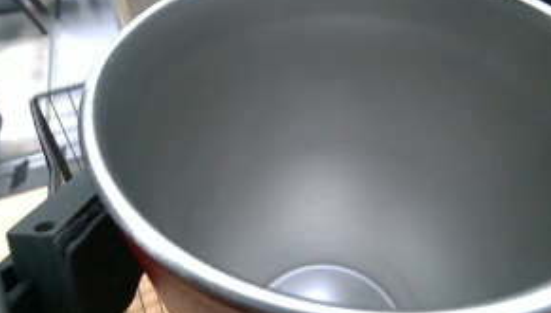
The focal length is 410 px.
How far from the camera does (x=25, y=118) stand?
189.3 cm

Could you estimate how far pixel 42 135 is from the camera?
0.300 meters

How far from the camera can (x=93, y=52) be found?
248.5cm

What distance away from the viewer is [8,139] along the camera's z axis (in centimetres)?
175.5

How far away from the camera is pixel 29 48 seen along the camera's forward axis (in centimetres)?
260.8

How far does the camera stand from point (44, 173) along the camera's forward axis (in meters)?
1.571

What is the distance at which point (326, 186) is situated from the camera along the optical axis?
0.135 m

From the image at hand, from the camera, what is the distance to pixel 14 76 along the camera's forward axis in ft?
7.448
